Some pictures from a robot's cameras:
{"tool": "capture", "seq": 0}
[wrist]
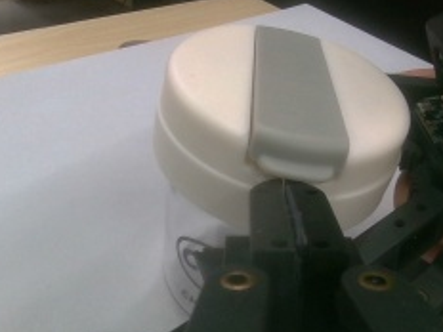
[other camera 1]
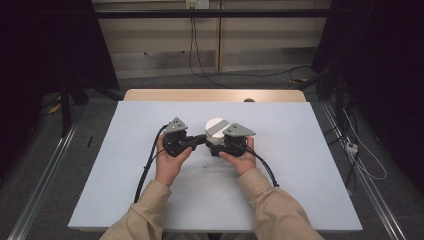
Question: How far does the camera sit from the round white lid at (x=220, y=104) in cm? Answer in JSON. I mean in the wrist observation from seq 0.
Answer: {"estimate_cm": 11.8}

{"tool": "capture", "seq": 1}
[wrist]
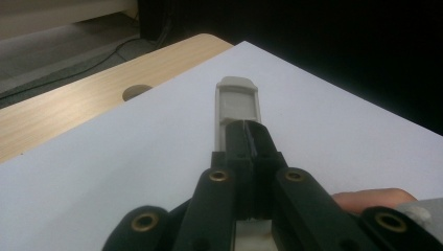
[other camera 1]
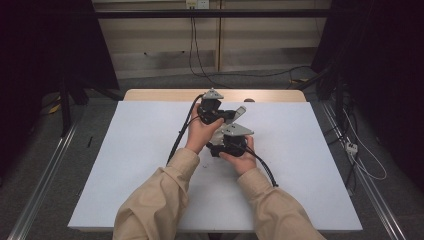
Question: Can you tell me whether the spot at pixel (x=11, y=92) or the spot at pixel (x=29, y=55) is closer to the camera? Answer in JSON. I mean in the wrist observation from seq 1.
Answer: {"estimate": "spot at pixel (x=11, y=92)"}

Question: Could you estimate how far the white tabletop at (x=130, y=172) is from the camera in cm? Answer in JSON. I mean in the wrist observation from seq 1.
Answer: {"estimate_cm": 22.9}

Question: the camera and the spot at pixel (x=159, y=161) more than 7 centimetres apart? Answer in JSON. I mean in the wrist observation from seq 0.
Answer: {"estimate": true}

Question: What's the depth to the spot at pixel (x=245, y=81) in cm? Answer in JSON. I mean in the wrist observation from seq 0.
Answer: {"estimate_cm": 12.7}

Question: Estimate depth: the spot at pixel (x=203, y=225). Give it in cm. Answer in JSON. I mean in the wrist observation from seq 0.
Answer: {"estimate_cm": 13.0}

